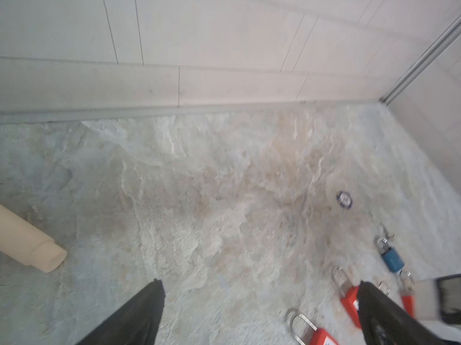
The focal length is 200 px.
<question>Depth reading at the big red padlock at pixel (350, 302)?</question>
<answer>Somewhere near 32.2 cm.</answer>
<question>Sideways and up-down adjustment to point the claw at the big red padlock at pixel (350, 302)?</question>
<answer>Slide 14.9 cm to the right and 22.5 cm down.</answer>
